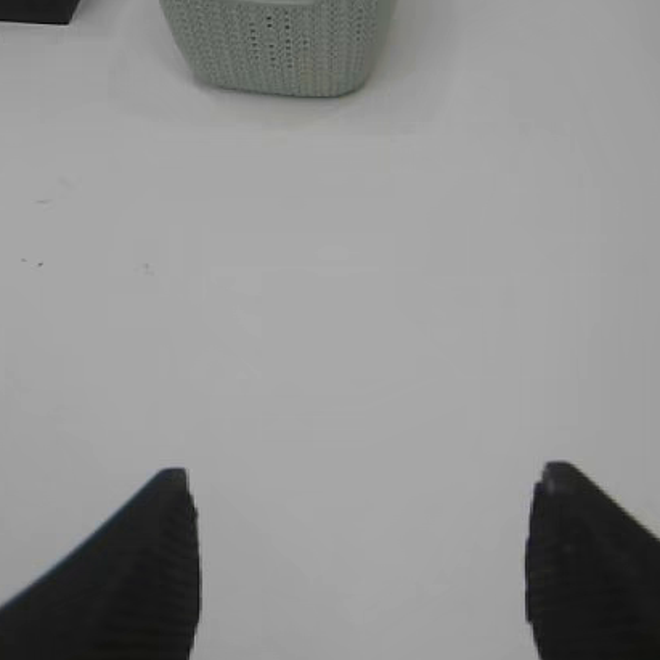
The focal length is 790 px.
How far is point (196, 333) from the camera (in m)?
0.407
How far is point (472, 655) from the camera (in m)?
0.317
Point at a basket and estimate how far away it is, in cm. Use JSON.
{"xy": [277, 32], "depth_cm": 47.2}
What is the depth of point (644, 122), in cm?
51.5
